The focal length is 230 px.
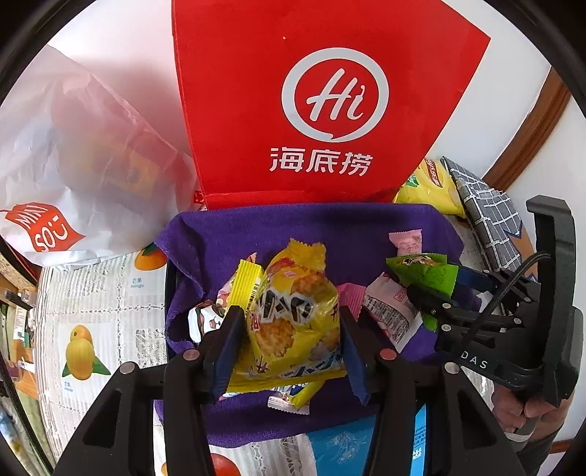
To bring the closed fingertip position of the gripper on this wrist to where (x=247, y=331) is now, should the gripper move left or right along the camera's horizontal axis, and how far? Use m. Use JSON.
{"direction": "left", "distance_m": 0.021}

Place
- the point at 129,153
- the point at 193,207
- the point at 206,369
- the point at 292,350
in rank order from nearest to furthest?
1. the point at 206,369
2. the point at 292,350
3. the point at 129,153
4. the point at 193,207

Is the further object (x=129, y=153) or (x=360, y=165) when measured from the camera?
(x=360, y=165)

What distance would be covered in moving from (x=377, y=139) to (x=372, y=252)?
0.128 m

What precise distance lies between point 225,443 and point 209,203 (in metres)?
0.218

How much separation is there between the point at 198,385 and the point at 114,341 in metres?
0.187

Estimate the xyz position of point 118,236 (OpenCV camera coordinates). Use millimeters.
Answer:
(-162, -17, 169)

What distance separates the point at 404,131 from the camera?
15.9 cm

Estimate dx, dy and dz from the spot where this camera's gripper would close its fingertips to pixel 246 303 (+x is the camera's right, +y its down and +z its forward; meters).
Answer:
(-0.027, -0.004, 0.007)

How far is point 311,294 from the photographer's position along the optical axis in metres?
0.099

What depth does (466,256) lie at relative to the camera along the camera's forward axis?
0.909 feet

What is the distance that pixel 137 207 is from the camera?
0.546ft

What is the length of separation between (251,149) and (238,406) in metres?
0.216

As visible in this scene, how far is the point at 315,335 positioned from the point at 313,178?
0.509ft

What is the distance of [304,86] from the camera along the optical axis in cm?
12.3

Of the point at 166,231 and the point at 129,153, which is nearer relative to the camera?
the point at 129,153

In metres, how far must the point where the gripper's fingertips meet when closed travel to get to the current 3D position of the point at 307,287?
0.037

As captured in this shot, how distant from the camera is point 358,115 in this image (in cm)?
14.6

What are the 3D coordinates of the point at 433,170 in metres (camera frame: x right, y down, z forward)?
(0.235, -0.137, 0.294)

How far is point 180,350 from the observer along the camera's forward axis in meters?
0.148

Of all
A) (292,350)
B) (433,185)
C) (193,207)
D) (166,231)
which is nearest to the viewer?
(292,350)

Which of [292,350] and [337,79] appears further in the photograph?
[337,79]

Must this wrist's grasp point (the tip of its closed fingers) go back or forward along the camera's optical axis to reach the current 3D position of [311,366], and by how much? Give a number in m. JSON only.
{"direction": "back", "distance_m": 0.030}

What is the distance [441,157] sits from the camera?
345 millimetres

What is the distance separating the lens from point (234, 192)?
0.692 feet

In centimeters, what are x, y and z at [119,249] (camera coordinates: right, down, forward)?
(-17.9, -0.5, 18.9)

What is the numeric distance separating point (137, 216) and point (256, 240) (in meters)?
0.125
